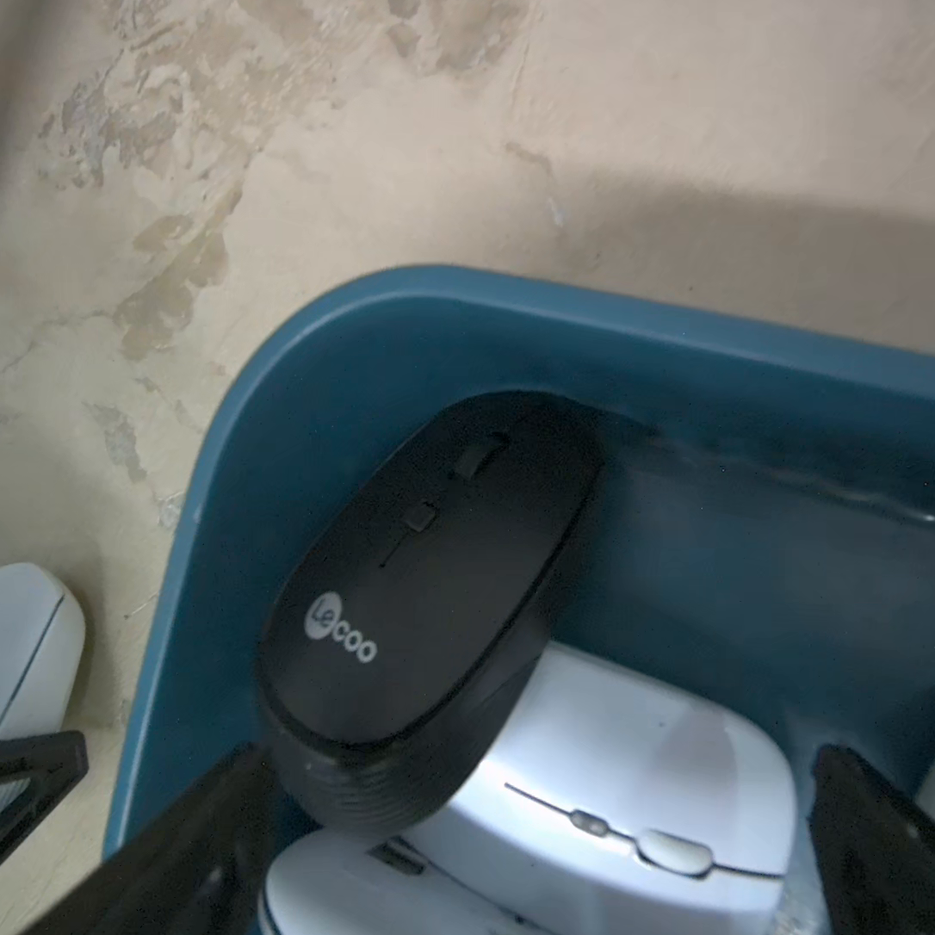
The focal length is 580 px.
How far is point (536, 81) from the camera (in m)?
0.176
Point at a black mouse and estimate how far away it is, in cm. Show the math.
Position in the image: (422, 600)
Edge pixels: (315, 543), (535, 661)
Apparent size = sqrt((535 - 315)**2 + (661 - 543)**2) = 250 px
Real size ~ 5.5 cm
Distance = focal length * real size / apparent size = 580 * 5.5 / 250 = 12.8 cm
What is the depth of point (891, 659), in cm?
13.3
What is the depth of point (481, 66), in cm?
18.2
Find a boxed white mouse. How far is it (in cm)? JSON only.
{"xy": [616, 822], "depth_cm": 12.5}
